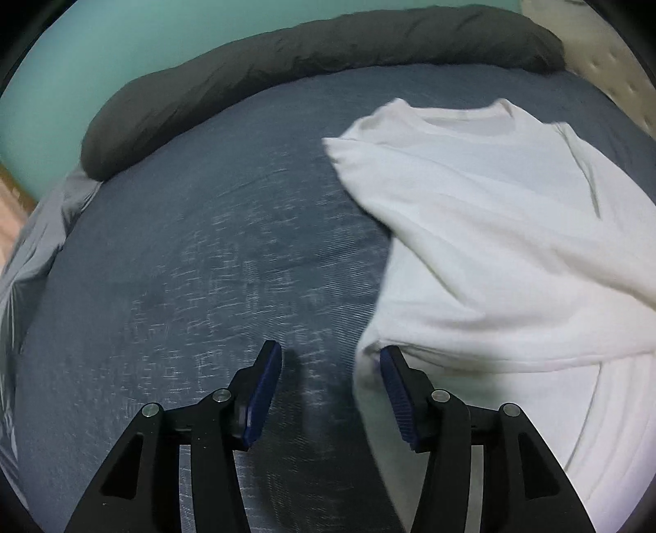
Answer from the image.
Please give distance of the white long-sleeved shirt at (492, 228) from the blue-grey patterned bed cover at (184, 266). Answer in mm. Number only. 239
Checking: how far is pixel (394, 491) from pixel (229, 134)? Answer in mm. Number only. 487
The white long-sleeved shirt at (492, 228) and the blue-grey patterned bed cover at (184, 266): which of them is farther from the lens? blue-grey patterned bed cover
How far into the scene is pixel (306, 339), counting from the camera? Answer in mm. Number only. 142
